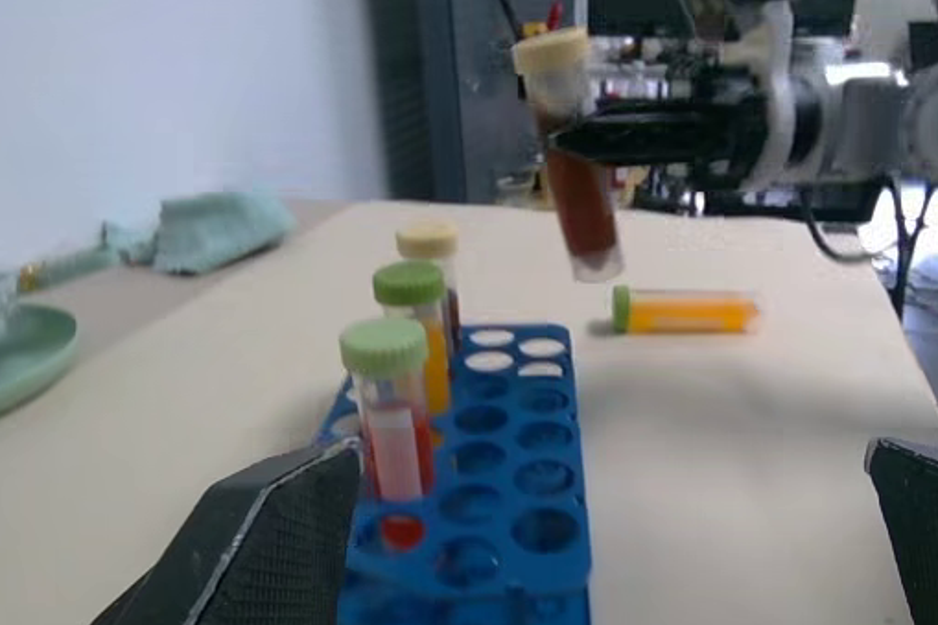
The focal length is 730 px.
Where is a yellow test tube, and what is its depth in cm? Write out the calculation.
Location: (640, 310)
Edges: (614, 309), (758, 309)
Apparent size = 758 - 614 = 144 px
Real size: about 11.3 cm
Distance from the camera = focal length * real size / apparent size = 730 * 11.3 / 144 = 57.3 cm
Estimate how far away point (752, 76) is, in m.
0.352
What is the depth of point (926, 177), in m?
0.387
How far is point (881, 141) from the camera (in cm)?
37.6
